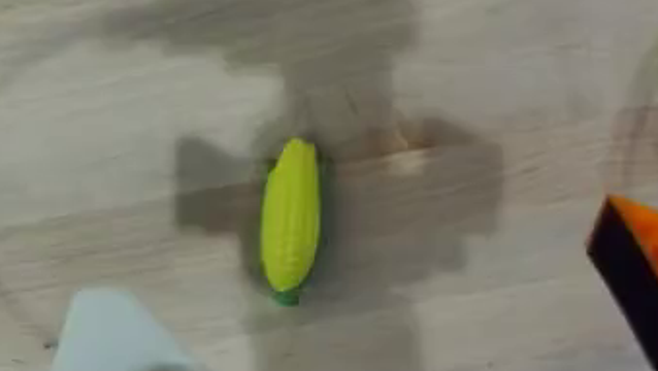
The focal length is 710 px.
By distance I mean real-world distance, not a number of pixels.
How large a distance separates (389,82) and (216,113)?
103 millimetres

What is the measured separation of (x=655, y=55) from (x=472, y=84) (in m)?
0.109

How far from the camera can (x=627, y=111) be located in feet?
1.445

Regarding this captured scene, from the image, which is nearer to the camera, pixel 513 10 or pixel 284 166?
pixel 284 166

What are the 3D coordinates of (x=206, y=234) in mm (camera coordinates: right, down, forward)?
(-73, 29, 413)

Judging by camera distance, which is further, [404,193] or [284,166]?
[404,193]

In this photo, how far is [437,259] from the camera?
428 millimetres

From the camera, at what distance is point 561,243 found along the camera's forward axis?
43.6cm

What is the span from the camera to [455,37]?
429 millimetres

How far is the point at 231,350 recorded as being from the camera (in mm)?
415

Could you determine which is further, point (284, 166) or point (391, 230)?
point (391, 230)

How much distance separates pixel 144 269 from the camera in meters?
0.409

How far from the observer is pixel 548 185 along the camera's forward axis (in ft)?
1.428

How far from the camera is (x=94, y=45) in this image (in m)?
0.406

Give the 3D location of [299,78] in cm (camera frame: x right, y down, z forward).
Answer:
(-1.8, -6.2, 41.9)

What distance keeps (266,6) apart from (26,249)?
0.658ft

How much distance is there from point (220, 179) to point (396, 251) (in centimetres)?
11.4

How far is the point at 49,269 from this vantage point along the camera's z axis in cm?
40.3

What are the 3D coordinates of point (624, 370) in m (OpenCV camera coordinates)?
(0.178, 0.112, 0.442)

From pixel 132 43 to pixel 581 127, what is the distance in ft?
0.881

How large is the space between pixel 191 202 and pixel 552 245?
0.217m
